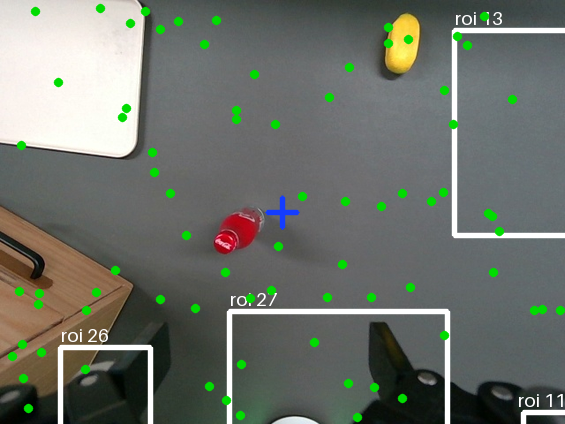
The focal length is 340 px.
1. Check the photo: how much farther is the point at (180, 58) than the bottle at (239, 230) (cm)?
11
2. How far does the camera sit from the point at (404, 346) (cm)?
63
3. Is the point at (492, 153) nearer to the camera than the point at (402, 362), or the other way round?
point at (402, 362)
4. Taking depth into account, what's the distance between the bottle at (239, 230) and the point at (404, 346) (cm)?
40
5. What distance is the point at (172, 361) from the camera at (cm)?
65
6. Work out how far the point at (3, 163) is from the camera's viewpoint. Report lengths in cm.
62
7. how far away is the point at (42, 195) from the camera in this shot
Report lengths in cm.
62
